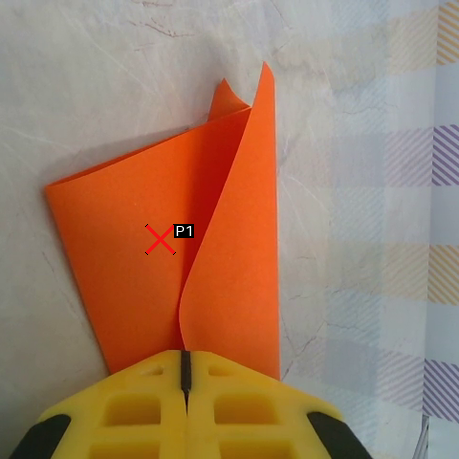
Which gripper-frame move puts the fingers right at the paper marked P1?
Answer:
0.6cm left, 3.2cm up and 1.1cm forward to get there.
